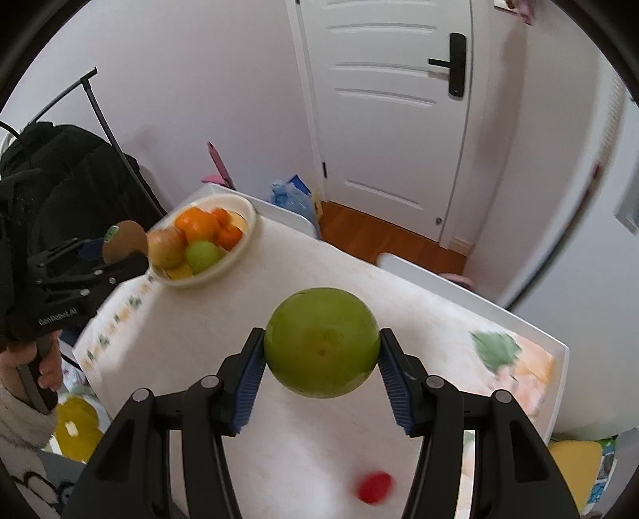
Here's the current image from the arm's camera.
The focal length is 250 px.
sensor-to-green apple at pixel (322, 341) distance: 8.9 centimetres
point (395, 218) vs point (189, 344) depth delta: 107.5 centimetres
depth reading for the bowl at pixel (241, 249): 32.0 centimetres
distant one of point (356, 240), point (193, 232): point (356, 240)
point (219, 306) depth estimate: 30.2 centimetres
